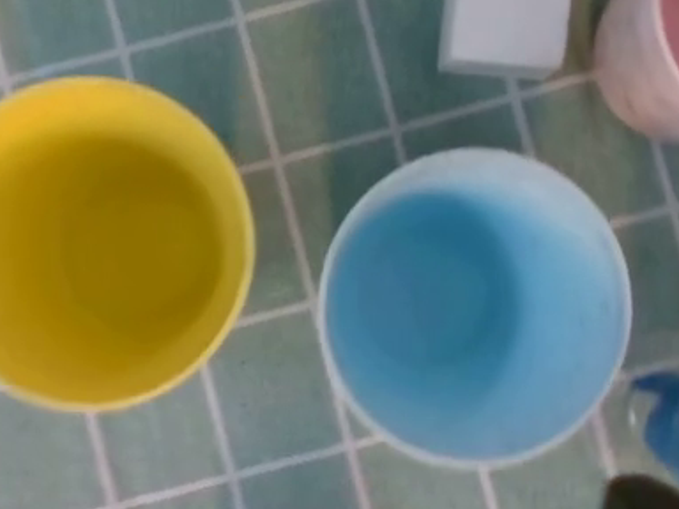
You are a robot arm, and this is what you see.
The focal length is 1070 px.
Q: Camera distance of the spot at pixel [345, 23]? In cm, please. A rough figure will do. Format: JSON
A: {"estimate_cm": 35}
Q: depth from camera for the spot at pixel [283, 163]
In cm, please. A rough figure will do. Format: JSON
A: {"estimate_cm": 35}
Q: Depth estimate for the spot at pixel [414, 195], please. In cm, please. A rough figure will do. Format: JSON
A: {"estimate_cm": 32}
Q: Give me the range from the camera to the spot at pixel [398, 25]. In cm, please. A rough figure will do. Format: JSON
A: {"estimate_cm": 35}
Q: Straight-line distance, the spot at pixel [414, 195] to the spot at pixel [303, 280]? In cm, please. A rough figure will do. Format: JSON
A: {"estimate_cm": 5}
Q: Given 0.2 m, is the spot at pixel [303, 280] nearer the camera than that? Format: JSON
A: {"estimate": false}
